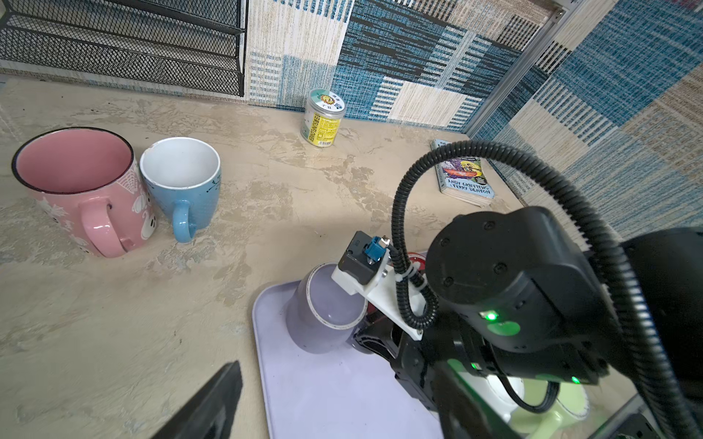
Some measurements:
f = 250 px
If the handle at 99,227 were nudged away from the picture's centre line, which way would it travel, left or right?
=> Left.
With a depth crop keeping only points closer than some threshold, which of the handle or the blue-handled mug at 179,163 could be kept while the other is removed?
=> The handle.
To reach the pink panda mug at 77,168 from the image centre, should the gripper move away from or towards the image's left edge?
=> Towards.
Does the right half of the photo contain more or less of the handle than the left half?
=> Less.
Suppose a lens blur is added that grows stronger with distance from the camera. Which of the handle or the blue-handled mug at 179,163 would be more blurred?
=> The blue-handled mug.
